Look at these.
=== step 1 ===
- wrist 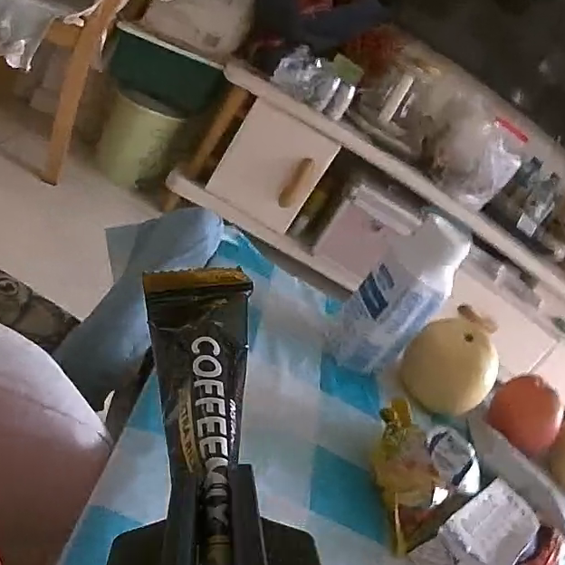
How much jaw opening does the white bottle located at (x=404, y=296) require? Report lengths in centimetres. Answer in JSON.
{"answer_cm": 5.8}
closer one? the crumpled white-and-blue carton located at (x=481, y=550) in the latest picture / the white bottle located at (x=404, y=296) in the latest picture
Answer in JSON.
{"answer": "crumpled white-and-blue carton"}
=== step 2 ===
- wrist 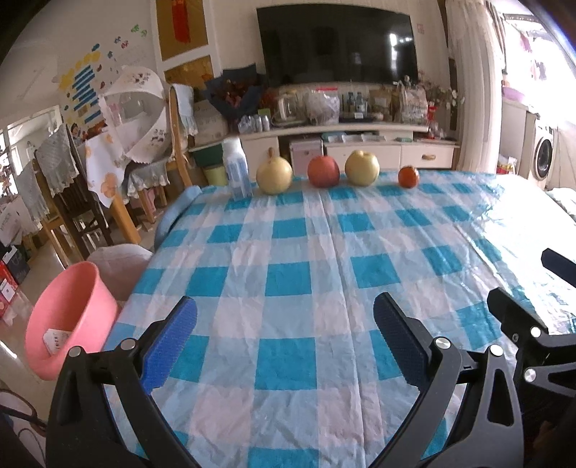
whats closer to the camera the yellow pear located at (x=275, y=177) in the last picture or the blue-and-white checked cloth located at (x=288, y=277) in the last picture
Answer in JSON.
{"answer": "blue-and-white checked cloth"}
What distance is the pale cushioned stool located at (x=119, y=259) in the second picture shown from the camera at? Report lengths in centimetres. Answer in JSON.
{"answer_cm": 35.0}
